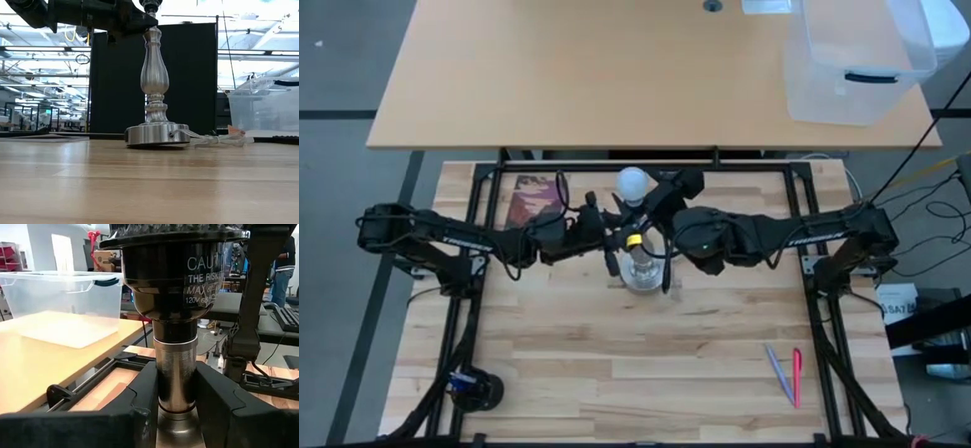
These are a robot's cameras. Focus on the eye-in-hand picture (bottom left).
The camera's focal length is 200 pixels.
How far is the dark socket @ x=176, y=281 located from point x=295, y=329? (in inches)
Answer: About 36.5 inches.
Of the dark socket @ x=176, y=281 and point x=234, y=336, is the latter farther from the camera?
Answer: Yep.
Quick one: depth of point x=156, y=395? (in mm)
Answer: Point x=156, y=395 sits about 87 millimetres away.
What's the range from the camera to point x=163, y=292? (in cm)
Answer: About 7.7 centimetres.
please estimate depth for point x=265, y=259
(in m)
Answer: Around 0.400 metres.
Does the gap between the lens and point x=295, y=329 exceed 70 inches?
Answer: Nope.
